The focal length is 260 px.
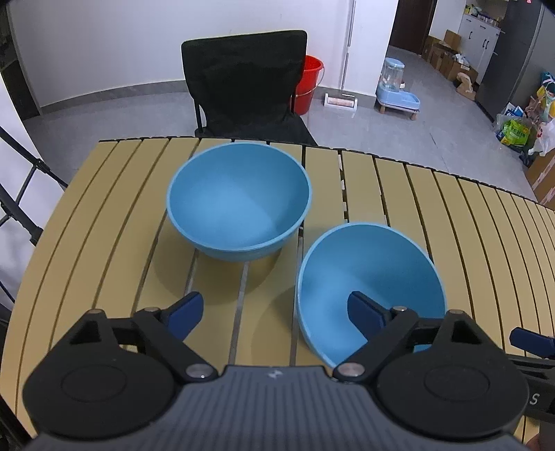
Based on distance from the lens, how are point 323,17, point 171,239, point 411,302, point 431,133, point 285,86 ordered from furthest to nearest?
point 431,133, point 323,17, point 285,86, point 171,239, point 411,302

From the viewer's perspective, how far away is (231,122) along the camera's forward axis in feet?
2.482

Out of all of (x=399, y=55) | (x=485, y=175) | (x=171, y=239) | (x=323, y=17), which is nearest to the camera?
(x=171, y=239)

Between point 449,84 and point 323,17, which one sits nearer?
point 323,17

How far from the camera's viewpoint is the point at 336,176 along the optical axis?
37.5 centimetres

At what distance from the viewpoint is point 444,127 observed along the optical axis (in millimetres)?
1466

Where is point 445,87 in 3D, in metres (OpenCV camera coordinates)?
(1.747, -1.537, 2.010)

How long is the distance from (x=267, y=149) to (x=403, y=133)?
1.370 meters

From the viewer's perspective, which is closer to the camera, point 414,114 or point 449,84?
point 414,114

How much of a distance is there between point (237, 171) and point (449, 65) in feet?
11.256

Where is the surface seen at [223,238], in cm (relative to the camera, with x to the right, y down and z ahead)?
(-6.8, 0.6, 30.3)

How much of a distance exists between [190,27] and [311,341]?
5.535 ft

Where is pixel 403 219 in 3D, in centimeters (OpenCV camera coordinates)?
(17.4, -1.9, 33.8)

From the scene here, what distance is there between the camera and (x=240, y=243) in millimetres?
303

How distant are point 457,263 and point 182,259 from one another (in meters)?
0.365

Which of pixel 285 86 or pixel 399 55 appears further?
pixel 399 55

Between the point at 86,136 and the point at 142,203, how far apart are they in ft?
5.078

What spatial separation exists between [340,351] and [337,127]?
1290 mm

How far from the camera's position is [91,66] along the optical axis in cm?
124.6

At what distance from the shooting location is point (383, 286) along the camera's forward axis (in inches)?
10.48

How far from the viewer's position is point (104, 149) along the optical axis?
402mm

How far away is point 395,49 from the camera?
8.616 feet

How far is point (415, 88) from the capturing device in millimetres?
1809
